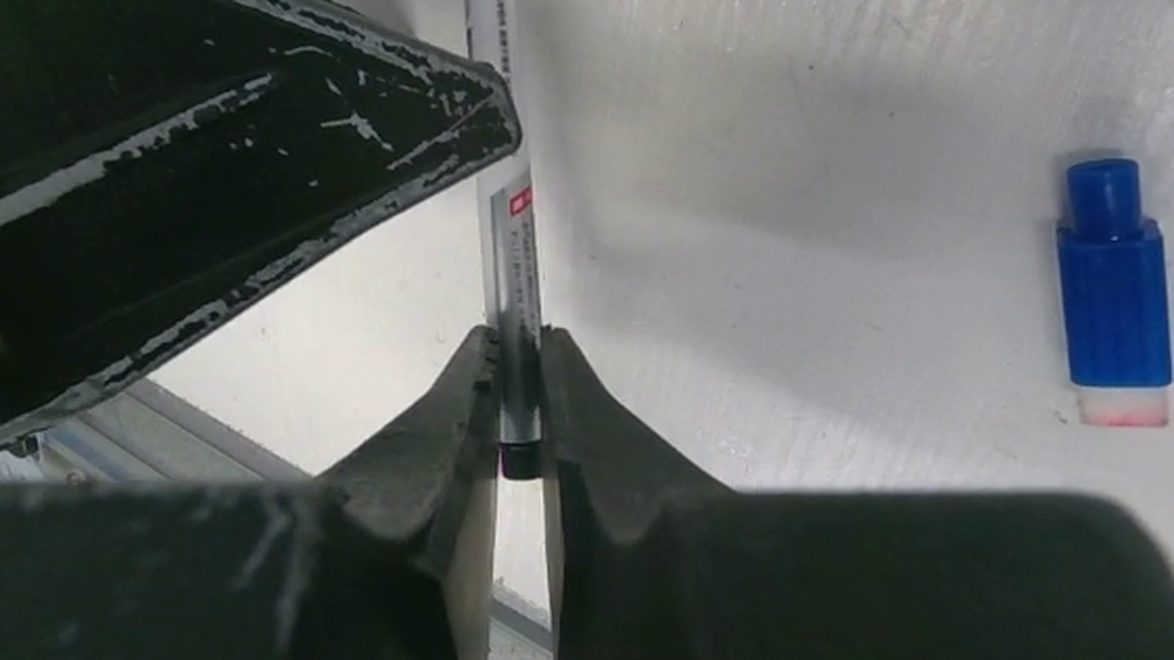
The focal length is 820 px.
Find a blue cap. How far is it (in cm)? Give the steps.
Position in the image: (1114, 272)
Endpoints: (1103, 159), (1122, 386)
Apparent size = sqrt((1122 - 1103)**2 + (386 - 159)**2) = 228 px
True size ~ 3.4 cm
Depth = focal length * true size / apparent size = 820 * 3.4 / 228 = 12.2 cm
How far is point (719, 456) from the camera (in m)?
0.174
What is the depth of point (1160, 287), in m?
0.115
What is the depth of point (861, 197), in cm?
14.3
